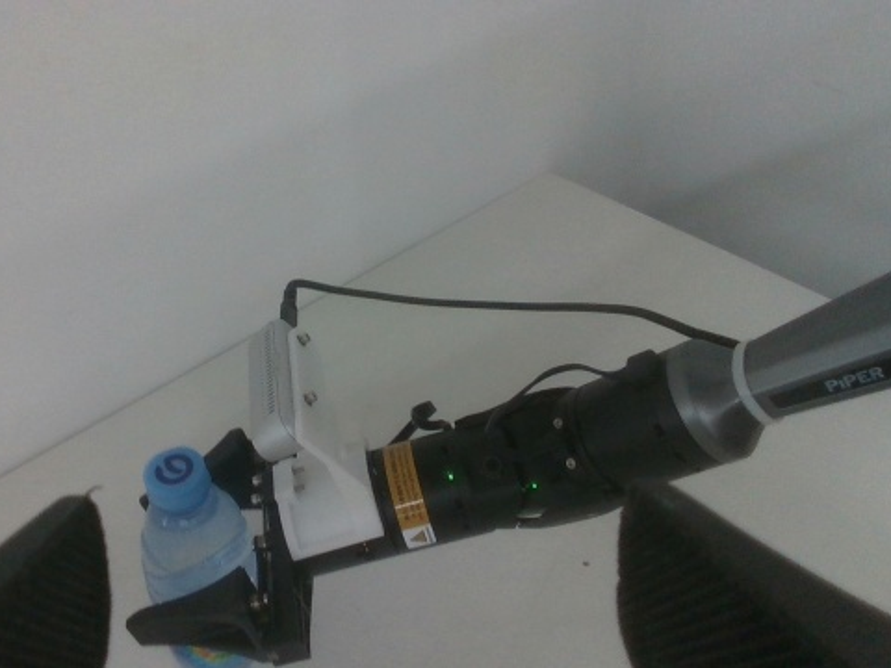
**Question:** Suppose the photo fades out column by column, beginning on the left. Is the cap at 175,472 gone before the middle of the picture?
**Answer:** yes

**Question:** In photo terms, if a rope tied to the cap at 175,472 is pulled leftwards, does the cap at 175,472 move toward the centre or away from the centre?
**Answer:** away from the centre

**Question:** In standard image coordinates, is the x value of the bottle at 195,539 greater than half the image width?
**Answer:** no

**Question:** If a hook dragged the bottle at 195,539 horizontally until it lined up with the picture's centre, would it move right or left?
**Answer:** right

